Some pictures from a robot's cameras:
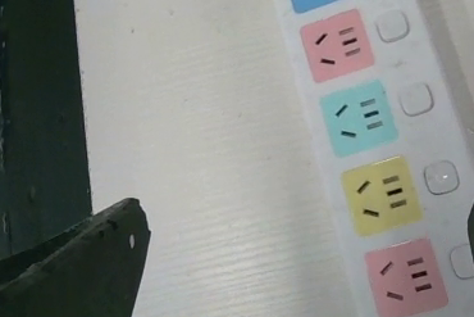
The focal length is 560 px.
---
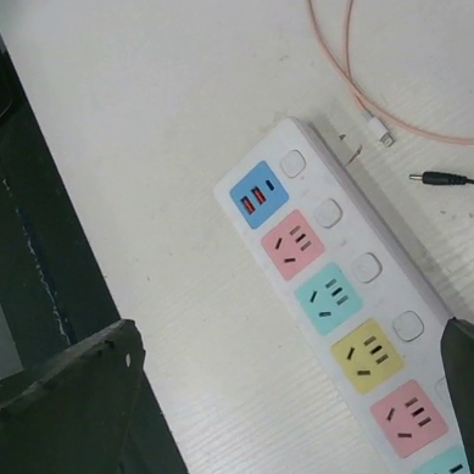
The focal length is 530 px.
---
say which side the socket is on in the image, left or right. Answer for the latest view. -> right
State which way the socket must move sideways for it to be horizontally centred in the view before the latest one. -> left
